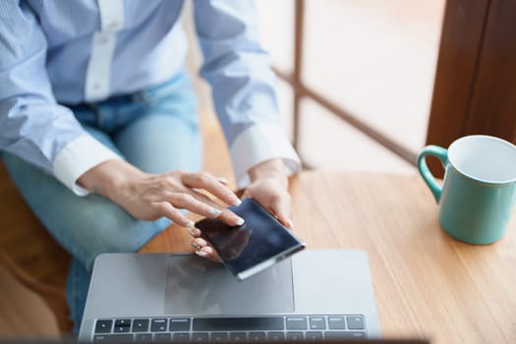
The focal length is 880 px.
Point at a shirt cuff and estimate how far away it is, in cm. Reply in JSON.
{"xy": [261, 150], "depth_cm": 110.7}
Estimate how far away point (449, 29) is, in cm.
115.3
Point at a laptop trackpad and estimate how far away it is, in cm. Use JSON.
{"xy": [226, 289], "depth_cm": 94.7}
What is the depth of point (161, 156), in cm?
127.7
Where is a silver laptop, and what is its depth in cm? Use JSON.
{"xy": [229, 300], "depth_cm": 93.4}
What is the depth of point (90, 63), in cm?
126.3
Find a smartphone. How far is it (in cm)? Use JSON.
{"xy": [250, 240], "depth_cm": 93.7}
